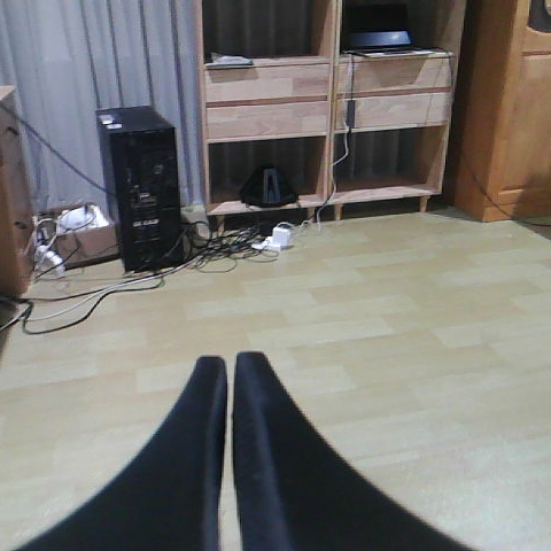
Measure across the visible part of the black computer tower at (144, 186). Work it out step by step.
Actual size ≈ 25.1 cm
Opposite edges: (113, 191), (178, 182)
Size in pixels = √((178 − 113)² + (191 − 182)²) = 66 px
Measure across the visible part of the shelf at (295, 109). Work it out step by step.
Actual size ≈ 114.9 cm
Opposite edges: (202, 109), (451, 109)
Size in pixels = 451 − 202 = 249 px
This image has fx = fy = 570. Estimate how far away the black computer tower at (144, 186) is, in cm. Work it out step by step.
Distance = focal length × actual size ÷ size in pixels = 570 × 25.1 ÷ 66 = 216.8 cm
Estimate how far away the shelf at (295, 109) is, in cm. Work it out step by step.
Distance = focal length × actual size ÷ size in pixels = 570 × 114.9 ÷ 249 = 263.0 cm
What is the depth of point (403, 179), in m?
2.984
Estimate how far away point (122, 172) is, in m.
2.145
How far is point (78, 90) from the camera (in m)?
2.685
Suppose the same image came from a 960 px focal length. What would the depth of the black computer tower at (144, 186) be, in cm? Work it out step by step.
Distance = focal length × actual size ÷ size in pixels = 960 × 25.1 ÷ 66 = 365.1 cm
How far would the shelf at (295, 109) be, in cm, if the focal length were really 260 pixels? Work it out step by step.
Distance = focal length × actual size ÷ size in pixels = 260 × 114.9 ÷ 249 = 120.0 cm
